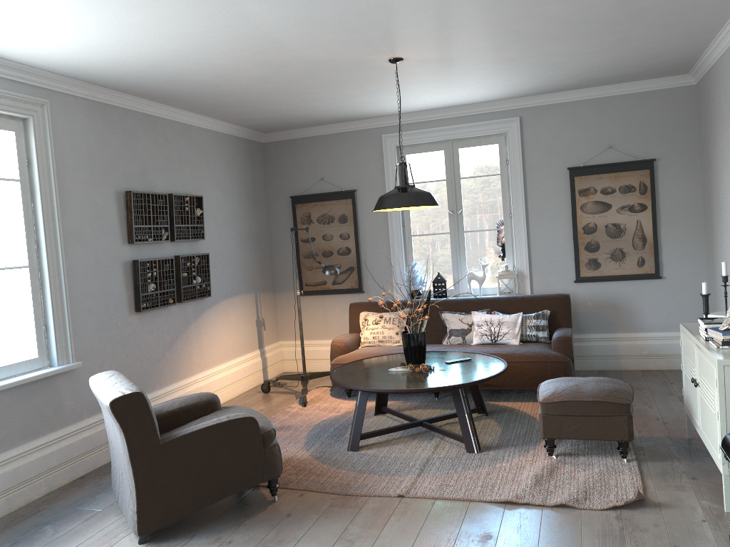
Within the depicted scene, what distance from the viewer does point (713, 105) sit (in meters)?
5.21

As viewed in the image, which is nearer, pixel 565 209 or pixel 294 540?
pixel 294 540

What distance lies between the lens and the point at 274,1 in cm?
329

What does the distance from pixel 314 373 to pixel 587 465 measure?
303 cm

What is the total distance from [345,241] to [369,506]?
3.84 metres

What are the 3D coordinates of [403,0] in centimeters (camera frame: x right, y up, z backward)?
(21, 145, -341)

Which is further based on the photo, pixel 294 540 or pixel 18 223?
pixel 18 223

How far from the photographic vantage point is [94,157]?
4674mm

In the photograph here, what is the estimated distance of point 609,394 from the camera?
12.5 feet

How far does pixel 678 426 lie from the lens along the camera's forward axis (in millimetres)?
4390

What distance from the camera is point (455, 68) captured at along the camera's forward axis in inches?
194

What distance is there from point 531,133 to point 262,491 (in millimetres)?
4319

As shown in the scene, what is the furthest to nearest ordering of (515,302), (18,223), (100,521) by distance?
(515,302)
(18,223)
(100,521)

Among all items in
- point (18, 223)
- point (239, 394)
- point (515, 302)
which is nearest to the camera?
point (18, 223)

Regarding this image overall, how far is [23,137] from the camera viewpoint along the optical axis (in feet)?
13.5

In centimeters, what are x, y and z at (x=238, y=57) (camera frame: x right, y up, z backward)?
(-84, 141, -421)

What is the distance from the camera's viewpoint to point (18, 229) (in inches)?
167

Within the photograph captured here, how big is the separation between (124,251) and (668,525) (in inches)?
160

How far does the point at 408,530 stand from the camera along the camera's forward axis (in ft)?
10.4

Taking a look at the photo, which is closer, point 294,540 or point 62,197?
point 294,540

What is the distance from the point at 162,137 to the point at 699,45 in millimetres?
4382

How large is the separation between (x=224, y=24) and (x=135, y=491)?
8.41 feet

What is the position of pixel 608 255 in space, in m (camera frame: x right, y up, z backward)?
(2.36, 0.14, -6.13)
